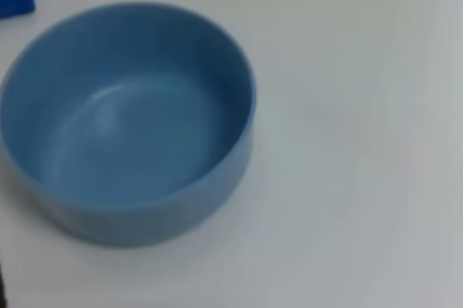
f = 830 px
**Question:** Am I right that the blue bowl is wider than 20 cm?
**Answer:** No

